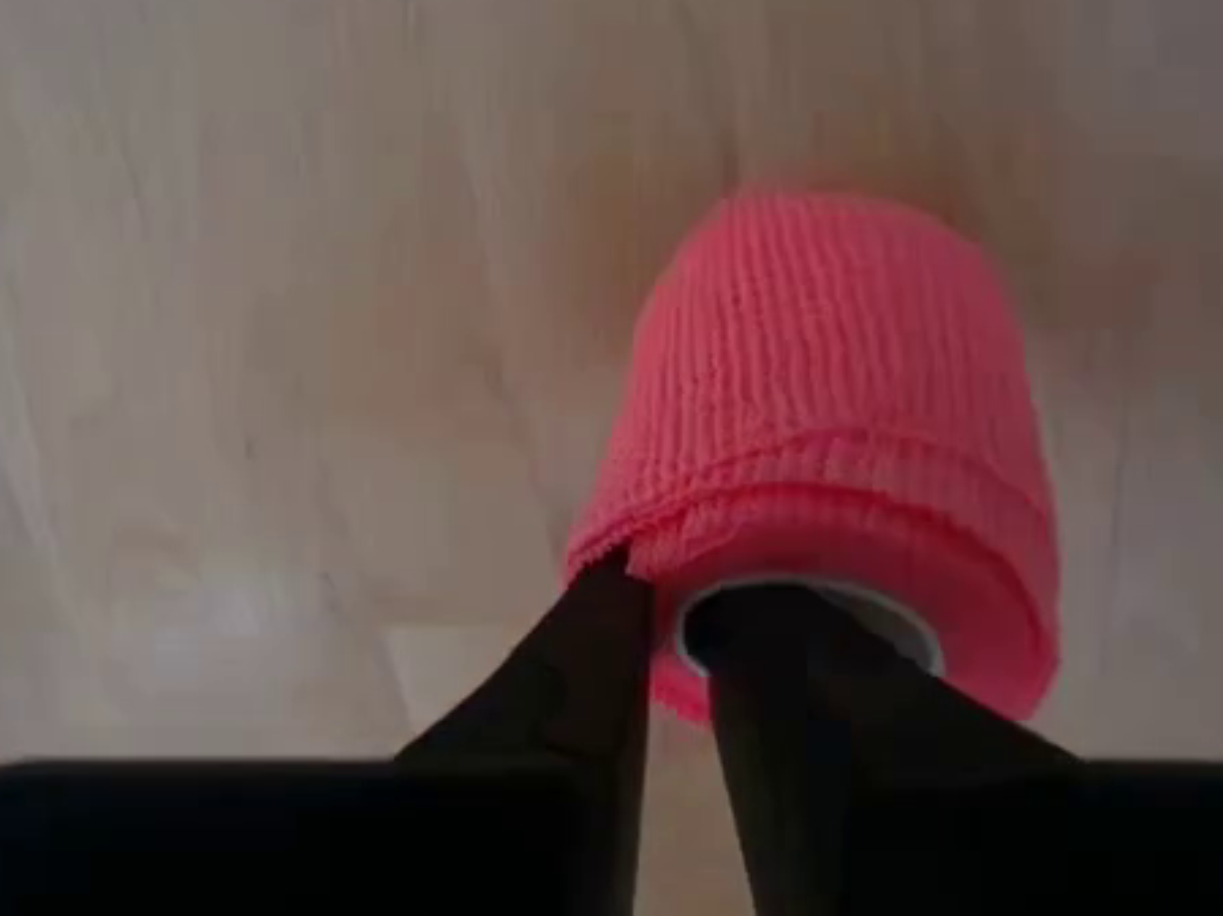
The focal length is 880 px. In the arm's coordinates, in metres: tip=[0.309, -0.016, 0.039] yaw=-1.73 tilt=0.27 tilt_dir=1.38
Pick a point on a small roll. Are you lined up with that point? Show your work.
Small roll: pixel (827, 455)
Where the gripper would land: (729, 451)
Error right in the picture ≈ 0.017 m
Error up in the picture ≈ 0.023 m
Picture right, in the arm's axes = (cos(yaw), sin(yaw)) = (cos(-1.73), sin(-1.73)) = (-0.159, -0.987)
Picture up, in the arm's axes = (-sin(yaw), cos(yaw)) = (0.987, -0.159)
Move = error right × picture right + error up × picture up = 0.017 × (-0.159, -0.987) + 0.023 × (0.987, -0.159) = (0.020, -0.020) m
New position = tip + move = (0.309, -0.016) + (0.020, -0.020) = (0.329, -0.036) m
Distance to move = √(0.020² + (-0.020)²) = 0.028 m
Lined up (within 0.02 m)? 0.028 ≥ 0.02, so no
